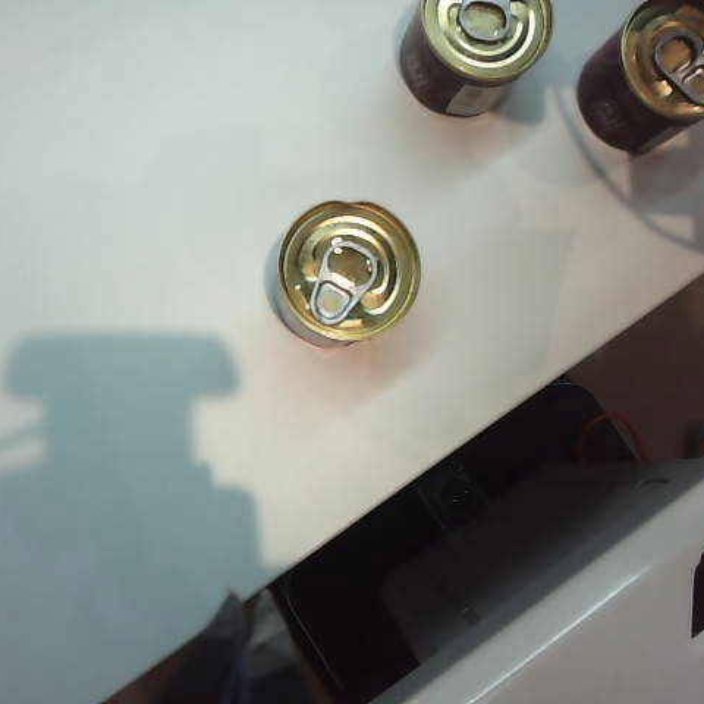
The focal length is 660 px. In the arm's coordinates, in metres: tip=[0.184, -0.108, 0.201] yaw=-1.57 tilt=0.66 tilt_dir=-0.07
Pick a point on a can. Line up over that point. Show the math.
Can: at (671, 69)
Going straight down, the gripper lands at: (260, 511)
Offset right in the picture: about 0.159 m
Offset up in the picture: about 0.183 m
Picture right, in the arm's axes = (cos(yaw), sin(yaw)) = (cos(-1.57), sin(-1.57)) = (0.001, -1.000)
Picture up, in the arm's axes = (-sin(yaw), cos(yaw)) = (1.000, 0.001)
Move = offset right * picture right + offset up * picture up = 0.159 * (0.001, -1.000) + 0.183 * (1.000, 0.001) = (0.183, -0.159) m
New position = tip + move = (0.184, -0.108) + (0.183, -0.159) = (0.367, -0.267) m
Distance to move = sqrt(0.183^2 + (-0.159)^2) = 0.242 m
Lined up to begin with (within 0.02 m)? 0.242 >= 0.02, so no
